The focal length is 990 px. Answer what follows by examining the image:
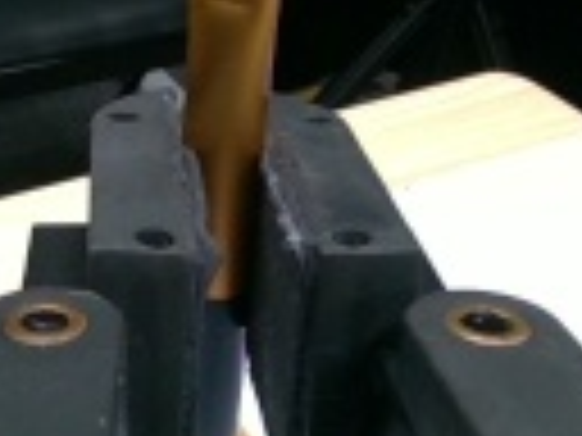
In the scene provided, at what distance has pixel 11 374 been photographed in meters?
0.066

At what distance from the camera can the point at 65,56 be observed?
1.059 m

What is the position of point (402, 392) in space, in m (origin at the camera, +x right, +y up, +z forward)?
(0.008, -0.014, 0.079)

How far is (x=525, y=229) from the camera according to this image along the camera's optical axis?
0.510 meters

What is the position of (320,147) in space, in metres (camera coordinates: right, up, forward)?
(0.003, 0.007, 0.102)

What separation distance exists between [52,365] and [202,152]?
3.7cm

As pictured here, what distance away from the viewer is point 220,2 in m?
0.095

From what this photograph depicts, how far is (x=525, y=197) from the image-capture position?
534 mm

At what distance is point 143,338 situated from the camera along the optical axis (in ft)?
0.267

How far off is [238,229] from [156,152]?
0.041ft

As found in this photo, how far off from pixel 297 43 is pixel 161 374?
1.494 meters

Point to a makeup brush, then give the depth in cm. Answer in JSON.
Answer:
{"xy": [234, 65], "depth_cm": 9.8}

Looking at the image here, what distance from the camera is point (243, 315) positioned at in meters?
0.107

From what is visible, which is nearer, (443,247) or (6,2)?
(443,247)

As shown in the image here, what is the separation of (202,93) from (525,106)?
57.3 centimetres

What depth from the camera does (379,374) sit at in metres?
0.086
